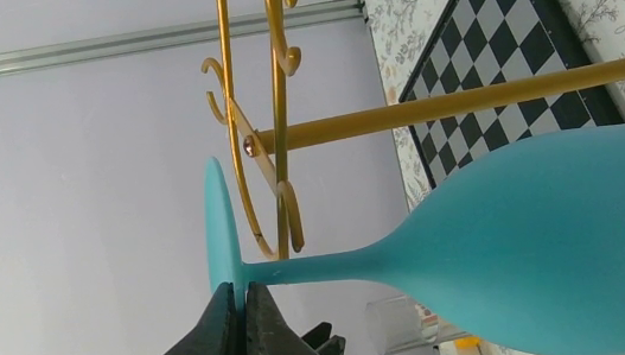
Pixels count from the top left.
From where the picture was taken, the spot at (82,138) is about 35.1 in away.
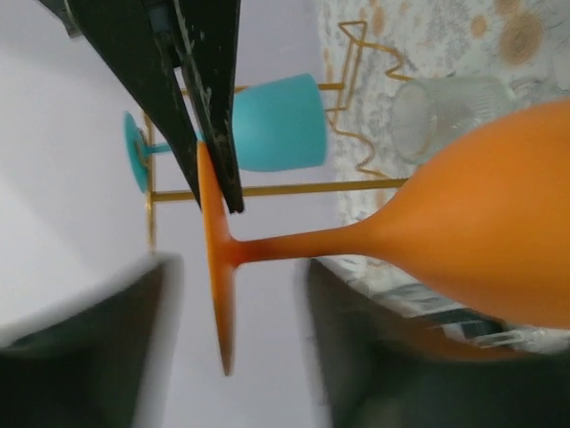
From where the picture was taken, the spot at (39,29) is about 28.4 in away.
